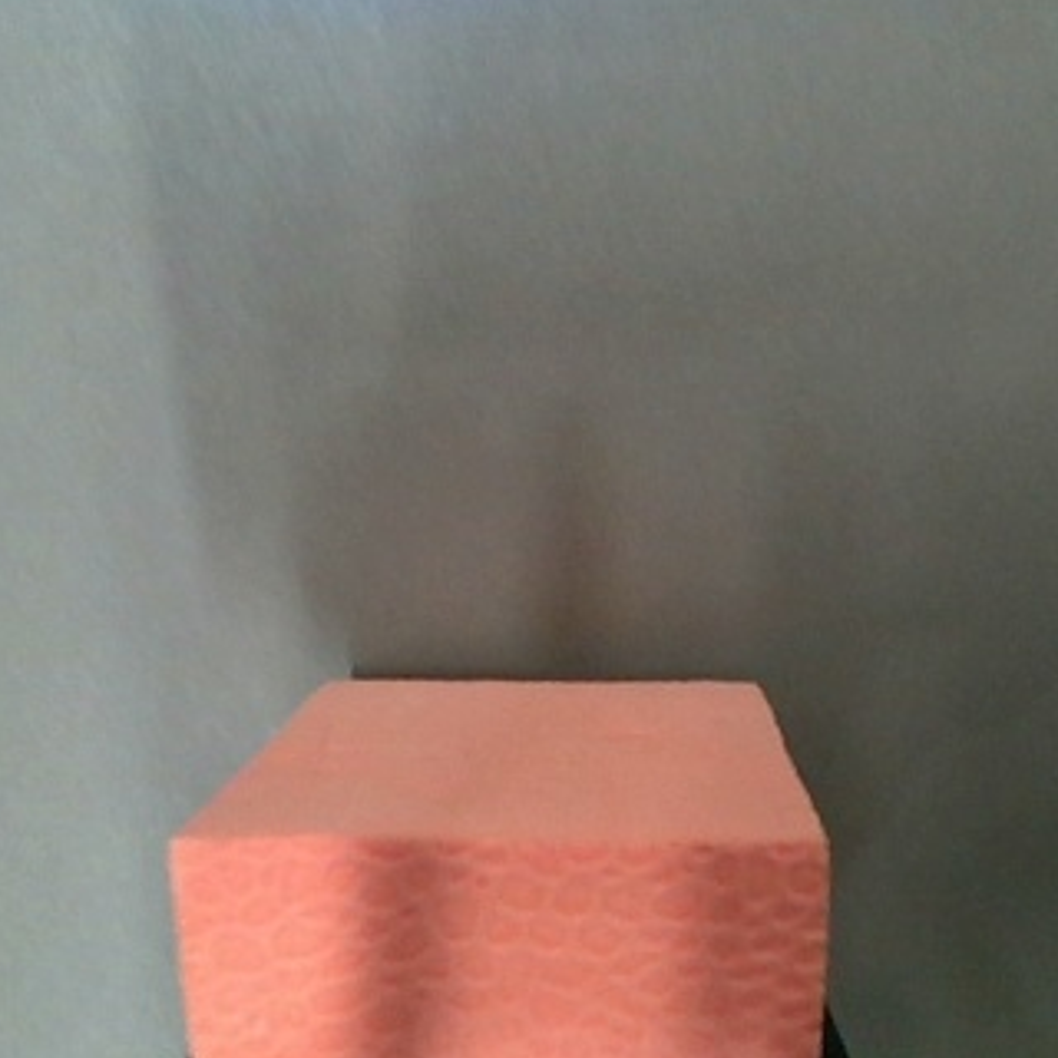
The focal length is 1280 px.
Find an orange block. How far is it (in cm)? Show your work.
Position in the image: (500, 924)
Edges: (186, 1008), (821, 1008)
Apparent span = 821 - 186 = 635 px
Real span ≈ 5.7 cm
Depth = focal length * real span / apparent span = 1280 * 5.7 / 635 = 11.5 cm
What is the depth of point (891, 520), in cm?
17.9
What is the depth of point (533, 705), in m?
0.160
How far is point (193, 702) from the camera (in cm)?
18.1
